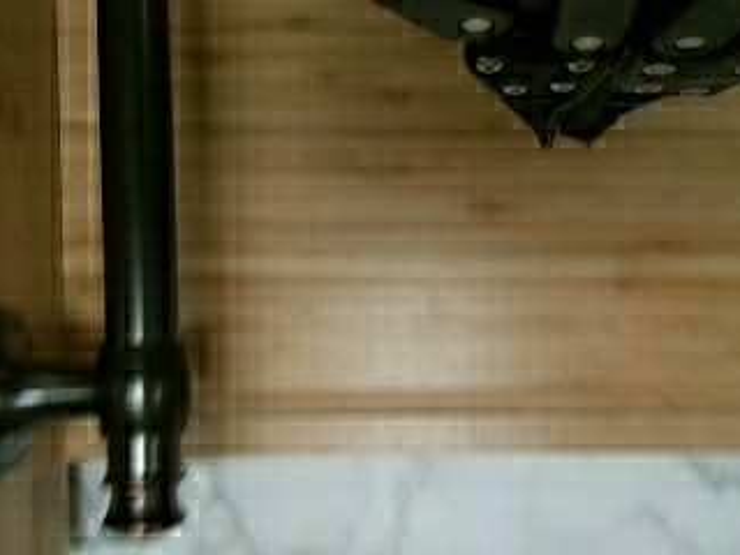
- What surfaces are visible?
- Light brown wood and white, grey-veined marble-look material
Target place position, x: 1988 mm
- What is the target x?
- 1988 mm
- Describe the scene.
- A shiny dark metal bar, which looks like a handle, runs down the left side in front of a light brown wooden surface. A white surface with grey veins lies along the bottom edge. Black gripper fingers with round metal fasteners reach in from the top right.
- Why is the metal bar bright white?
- The metal bar isn't white; it is dark, nearly black, with a shiny finish.
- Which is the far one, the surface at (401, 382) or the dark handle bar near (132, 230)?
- The surface at (401, 382)
